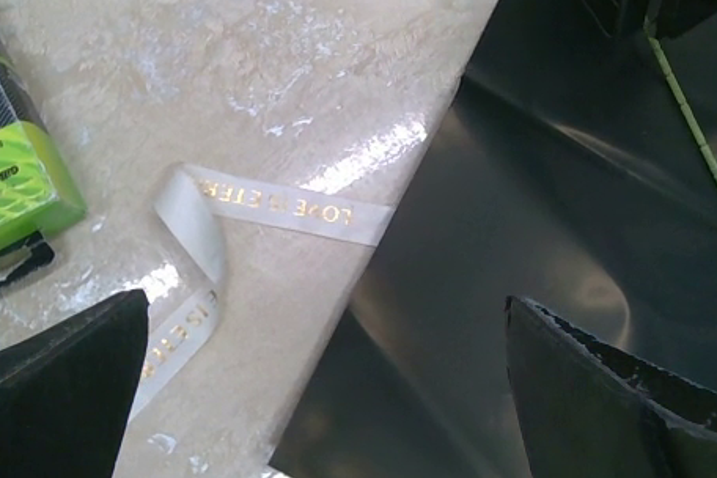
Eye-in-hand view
Query: left or right for the beige lettered ribbon seen at 198,194
Result: Easy: left.
Query: Which side would I find the black paper sheet seen at 562,192 on relative to my fingers, left or right?
Result: Right, as far as I can tell.
Query: How much farther forward along the gripper's axis is the black paper sheet seen at 562,192 than the fingertips? A rough figure will do.
Result: About 18 cm along the axis.
Query: How much further along its pointing direction must the tool tip go to reach the level of the beige lettered ribbon seen at 198,194? A rough figure will do.
Result: 15 cm or so.
